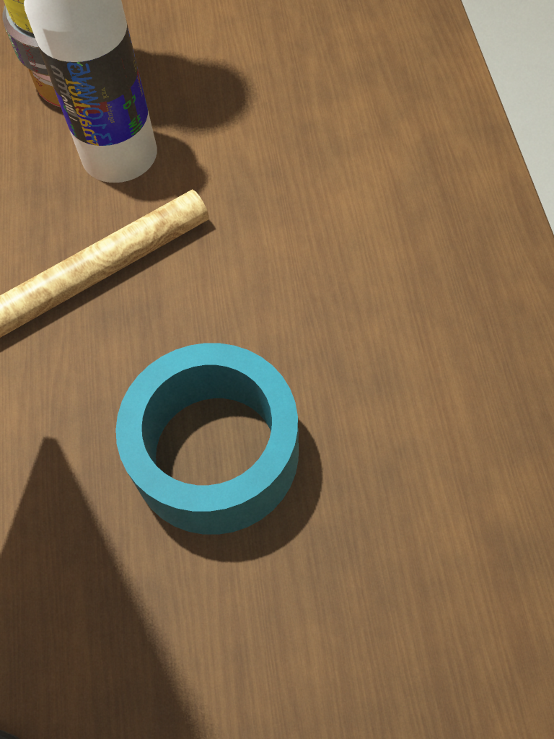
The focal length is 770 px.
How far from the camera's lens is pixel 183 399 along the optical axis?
49.7 centimetres

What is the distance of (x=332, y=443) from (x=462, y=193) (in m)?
0.225

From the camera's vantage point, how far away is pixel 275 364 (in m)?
0.520

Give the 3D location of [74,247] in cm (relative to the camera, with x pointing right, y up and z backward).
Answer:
(-14.9, 9.0, -57.0)

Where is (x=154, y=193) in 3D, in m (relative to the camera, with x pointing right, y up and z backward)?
(-0.093, 0.135, -0.590)

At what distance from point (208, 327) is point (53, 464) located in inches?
5.40

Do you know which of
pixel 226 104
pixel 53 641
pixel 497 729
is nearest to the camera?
pixel 497 729

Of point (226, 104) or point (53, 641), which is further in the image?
point (226, 104)

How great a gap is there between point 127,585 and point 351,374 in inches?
7.66

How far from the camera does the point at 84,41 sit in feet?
1.580

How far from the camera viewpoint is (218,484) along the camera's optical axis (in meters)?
0.433

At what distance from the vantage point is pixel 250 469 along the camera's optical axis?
0.436 meters

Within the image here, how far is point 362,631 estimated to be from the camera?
0.440m

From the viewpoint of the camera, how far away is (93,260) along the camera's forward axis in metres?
0.534

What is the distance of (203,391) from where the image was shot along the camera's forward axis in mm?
499

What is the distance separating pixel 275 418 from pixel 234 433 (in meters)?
0.057

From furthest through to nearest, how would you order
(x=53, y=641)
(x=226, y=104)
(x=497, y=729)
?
(x=226, y=104), (x=53, y=641), (x=497, y=729)

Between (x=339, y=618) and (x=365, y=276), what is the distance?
0.771ft

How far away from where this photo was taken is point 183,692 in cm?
42.9

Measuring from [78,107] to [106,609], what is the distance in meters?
0.331

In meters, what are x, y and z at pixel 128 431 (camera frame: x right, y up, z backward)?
(-0.086, -0.036, -0.449)

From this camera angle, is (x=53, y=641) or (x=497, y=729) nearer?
(x=497, y=729)
